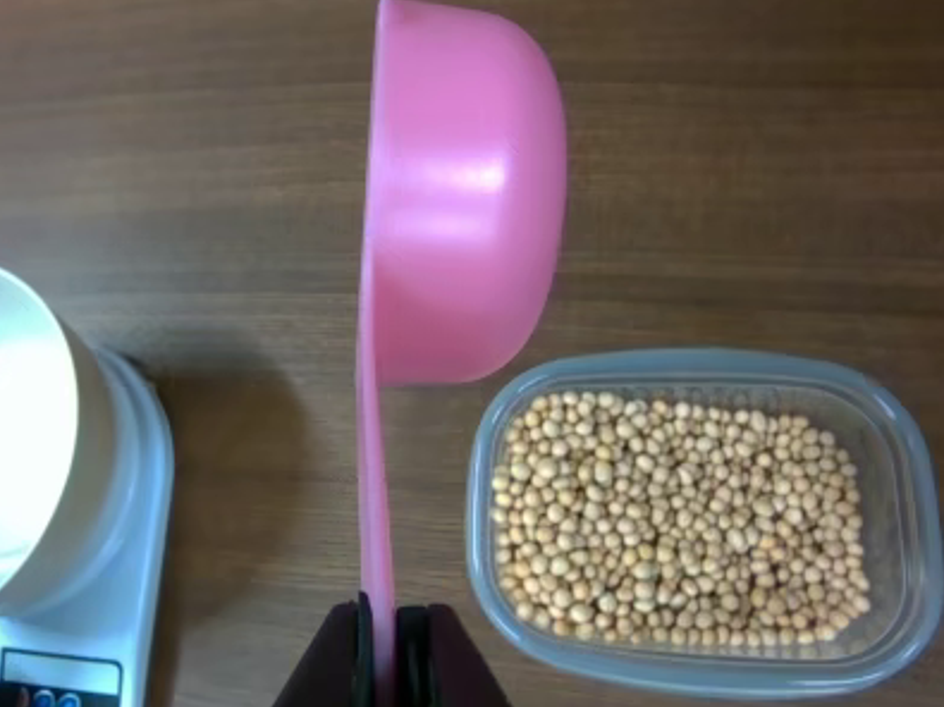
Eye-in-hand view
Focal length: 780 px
Prompt: How far away from the viewer does the bowl at pixel <773, 383> sit (centimetres)?
Response: 28.8 centimetres

Prompt: Any idea how wide the bowl at pixel <773, 383> is (centimetres)?
Response: 15.9 centimetres

